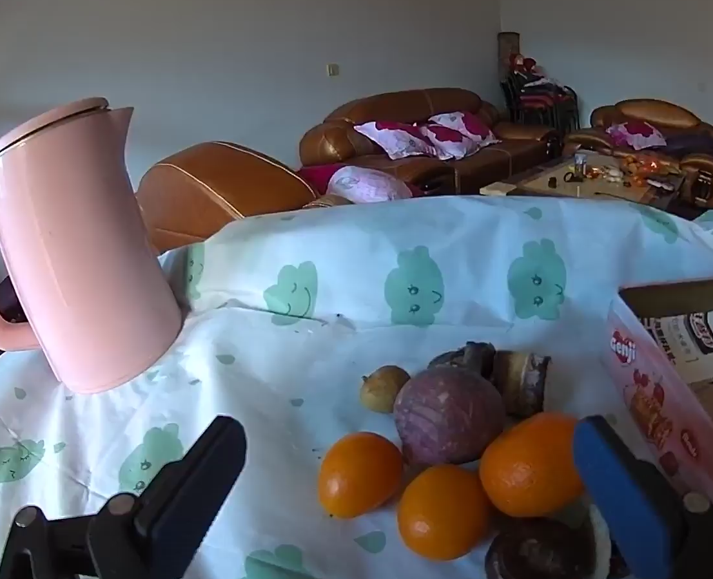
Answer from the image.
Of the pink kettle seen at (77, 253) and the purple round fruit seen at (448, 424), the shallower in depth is the purple round fruit.
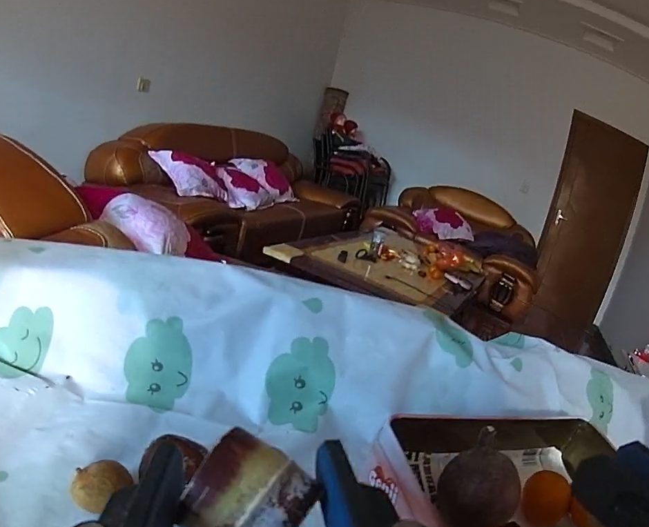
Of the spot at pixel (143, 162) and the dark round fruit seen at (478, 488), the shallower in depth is the dark round fruit seen at (478, 488).
